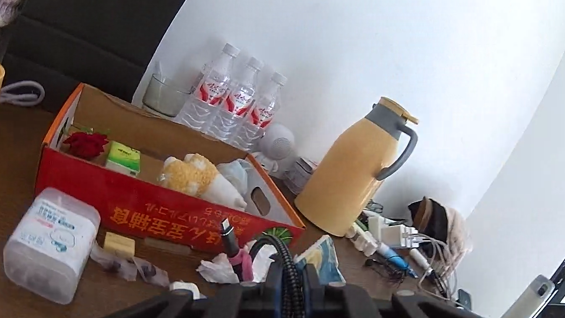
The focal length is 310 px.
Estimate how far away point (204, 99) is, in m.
0.572
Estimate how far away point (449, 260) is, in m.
1.105
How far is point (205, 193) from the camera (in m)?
0.429
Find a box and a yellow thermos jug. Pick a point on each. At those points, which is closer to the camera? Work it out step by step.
Box: at (133, 206), depth ≈ 28.3 cm
Yellow thermos jug: at (354, 167), depth ≈ 64.0 cm
Compare the depths: 28.3 < 64.0
Answer: box
